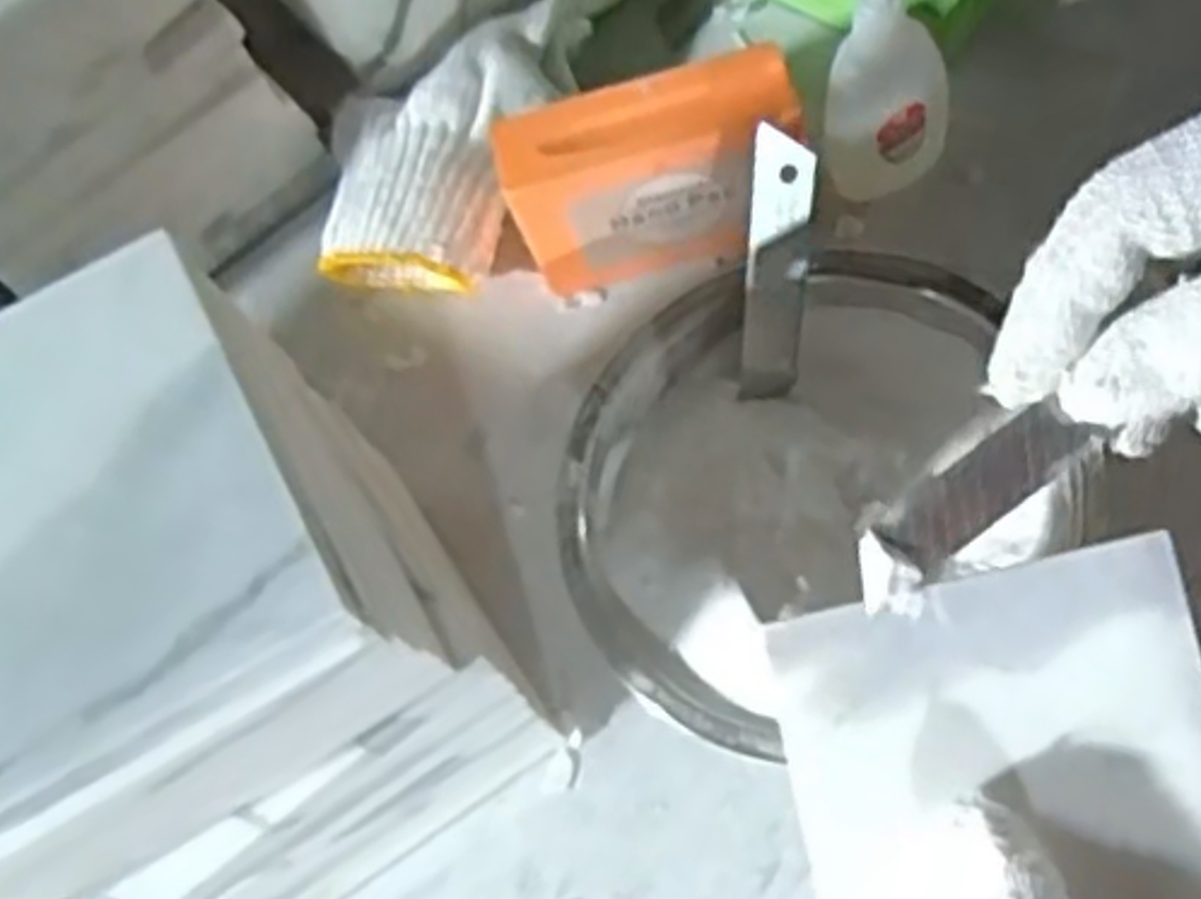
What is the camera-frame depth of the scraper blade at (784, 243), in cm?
39.1
